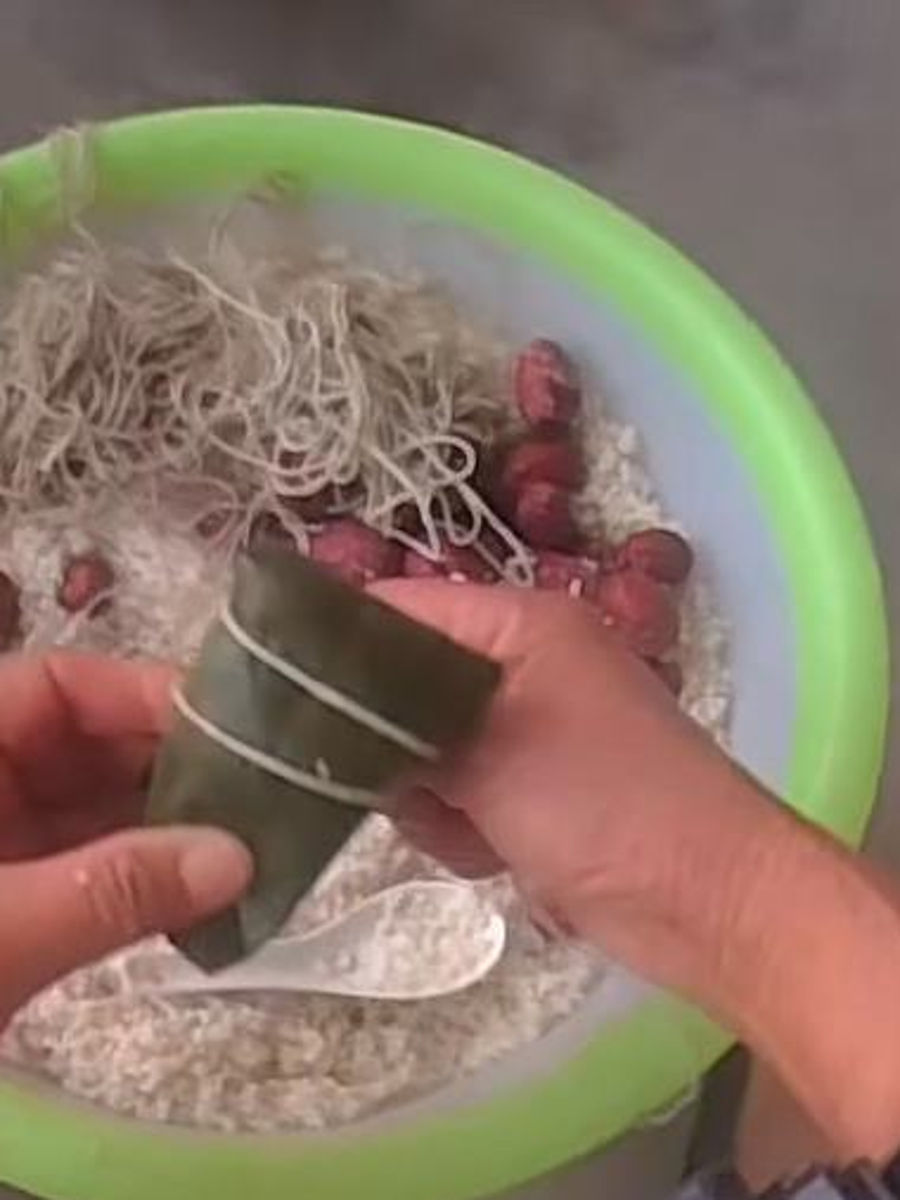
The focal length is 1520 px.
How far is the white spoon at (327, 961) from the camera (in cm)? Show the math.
Edge pixels: (143, 956), (504, 954)
Actual size across the line of sight: about 11.5 cm
Apparent size = sqrt((504 - 143)^2 + (956 - 954)^2) = 361 px
Distance = focal length * actual size / apparent size = 1520 * 11.5 / 361 = 48.4 cm
